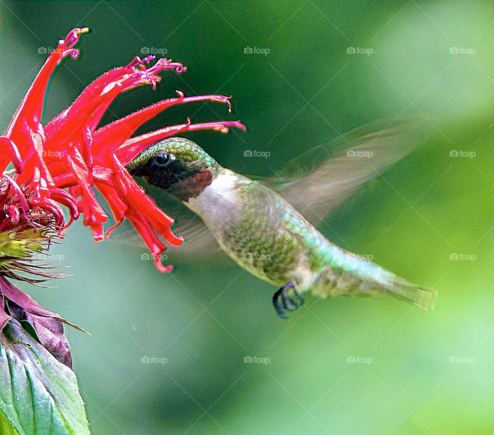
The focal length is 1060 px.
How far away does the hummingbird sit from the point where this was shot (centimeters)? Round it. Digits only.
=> 24
